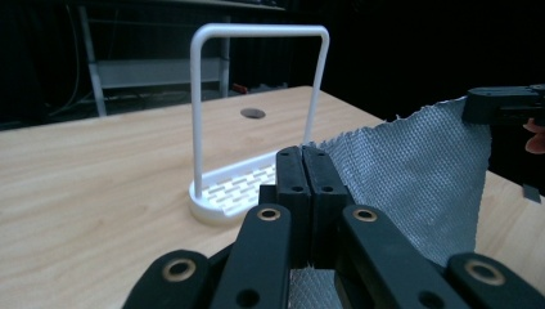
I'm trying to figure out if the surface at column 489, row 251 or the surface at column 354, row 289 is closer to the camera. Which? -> The surface at column 354, row 289
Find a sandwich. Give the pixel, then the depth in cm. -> This image doesn't seem to have a sandwich in it.
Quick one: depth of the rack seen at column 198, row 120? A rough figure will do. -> Roughly 25 cm
